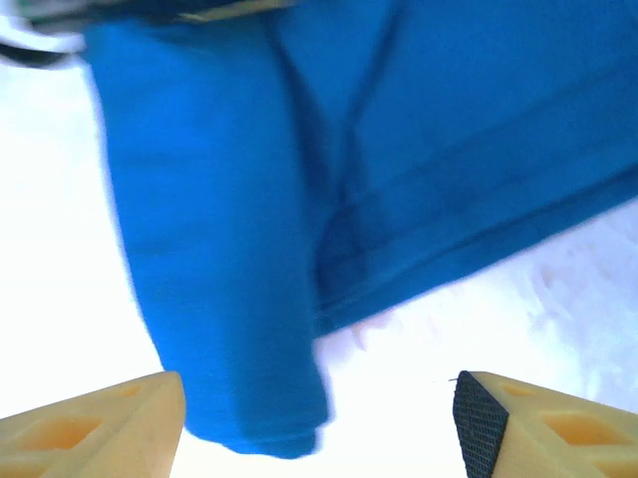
Operator: Q: lateral offset of the blue cloth at (393, 136) from the end effector's fingertips. (Unit: cm)
Robot: right: 3.9
Operator: how far in front of the tool tip is the blue cloth at (393, 136), along the approach
(Unit: cm) Digits only.
Robot: 14.0
Operator: Looking through the wrist camera, do I go up or down to face the blue cloth at (393, 136) head-on?
Robot: up
